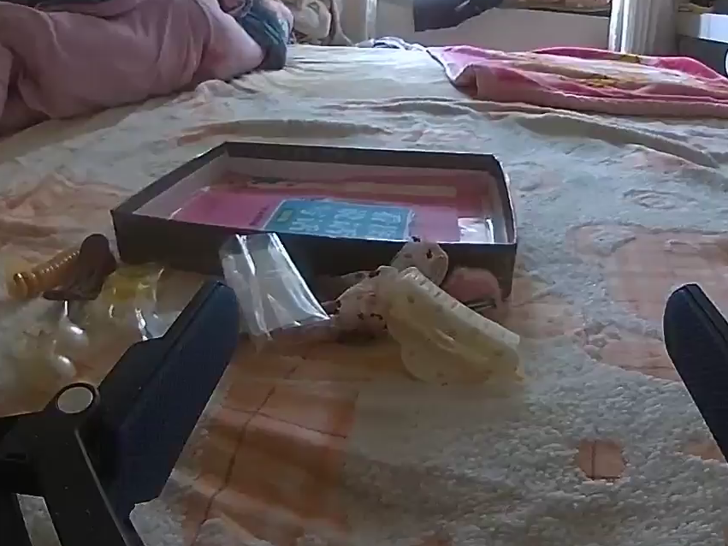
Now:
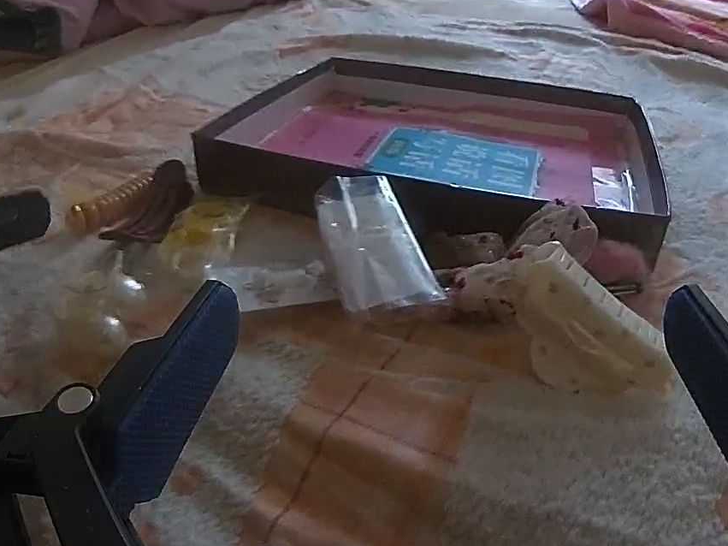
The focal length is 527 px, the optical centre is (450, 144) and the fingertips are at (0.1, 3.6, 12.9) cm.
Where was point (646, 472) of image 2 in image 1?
[507, 436]
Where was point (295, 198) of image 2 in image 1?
[202, 261]
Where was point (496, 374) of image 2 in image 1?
[377, 376]
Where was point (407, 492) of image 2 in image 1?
[314, 465]
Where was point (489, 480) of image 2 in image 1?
[377, 449]
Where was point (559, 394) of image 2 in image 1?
[429, 386]
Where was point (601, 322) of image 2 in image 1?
[453, 324]
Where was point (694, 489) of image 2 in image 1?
[552, 447]
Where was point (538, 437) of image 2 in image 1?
[413, 416]
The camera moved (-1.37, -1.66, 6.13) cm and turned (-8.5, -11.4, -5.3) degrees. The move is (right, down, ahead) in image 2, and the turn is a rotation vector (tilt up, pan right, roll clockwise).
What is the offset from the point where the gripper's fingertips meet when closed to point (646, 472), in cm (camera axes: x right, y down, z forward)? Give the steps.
Same point in image 1: (507, 436)
Lens distortion: too large to triangulate
Depth ≈ 15.2 cm
Right of the camera ≈ 7.0 cm
Down from the camera ≈ 11.8 cm
From the fingertips = (right, down, depth) - fingertips = (7.0, 11.8, 15.2) - (0.1, 3.6, 12.9) = (6.9, 8.2, 2.3) cm
Between the fingers? no
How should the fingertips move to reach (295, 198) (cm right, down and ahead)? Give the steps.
Same point in image 1: (202, 261)
Lens distortion: too large to triangulate
Depth ≈ 30.9 cm
Right of the camera ≈ -9.4 cm
Down from the camera ≈ 3.3 cm
From the fingertips = (right, down, depth) - fingertips = (-9.4, 3.3, 30.9) - (0.1, 3.6, 12.9) = (-9.5, -0.3, 18.0) cm
Between the fingers? no
